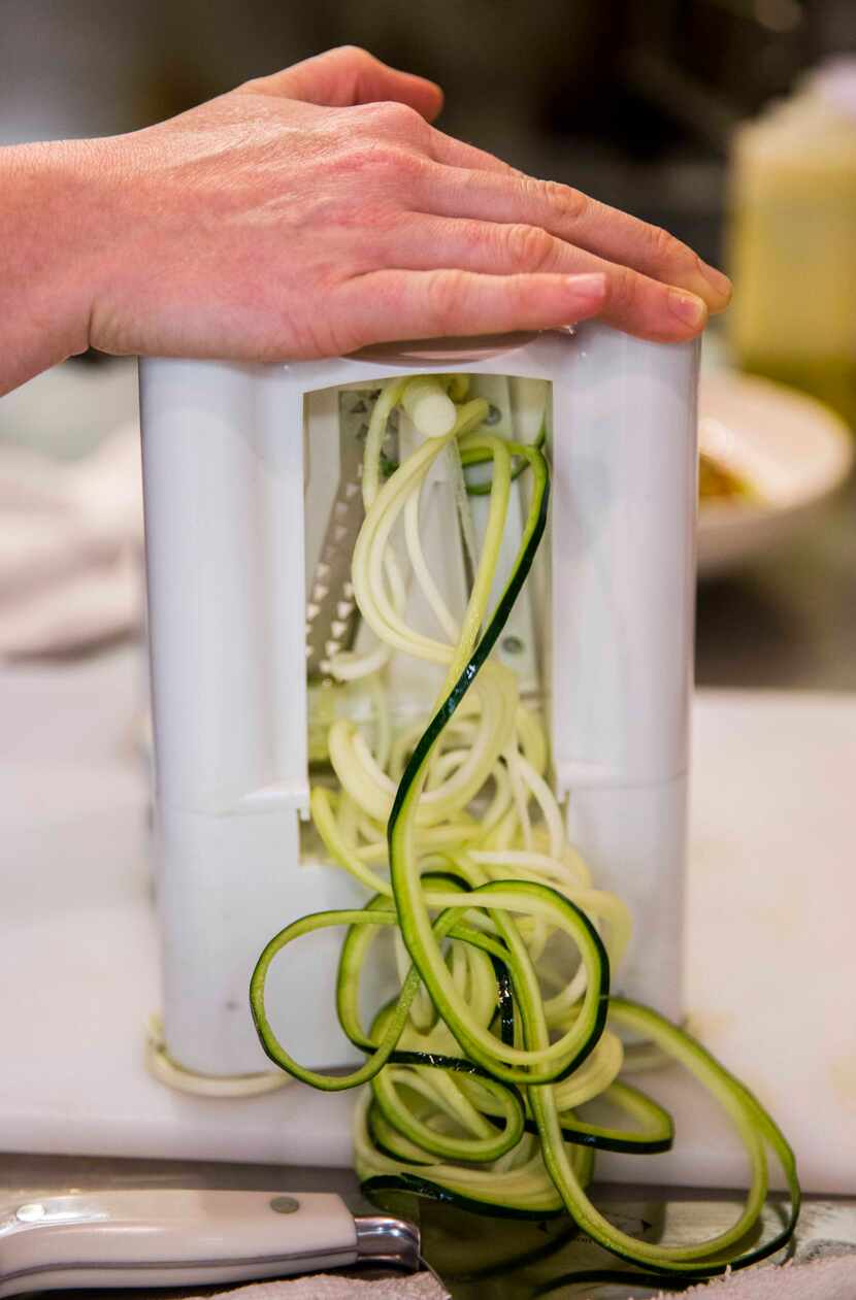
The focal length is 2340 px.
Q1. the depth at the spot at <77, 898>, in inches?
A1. Roughly 27.9 inches.

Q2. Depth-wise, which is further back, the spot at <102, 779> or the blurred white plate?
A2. The blurred white plate.

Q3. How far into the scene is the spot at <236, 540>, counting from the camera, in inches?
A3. Roughly 22.3 inches.

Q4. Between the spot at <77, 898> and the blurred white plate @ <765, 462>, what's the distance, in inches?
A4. Roughly 18.9 inches.

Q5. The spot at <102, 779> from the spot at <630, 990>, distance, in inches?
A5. Roughly 9.7 inches.

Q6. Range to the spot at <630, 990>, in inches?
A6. Roughly 24.2 inches.

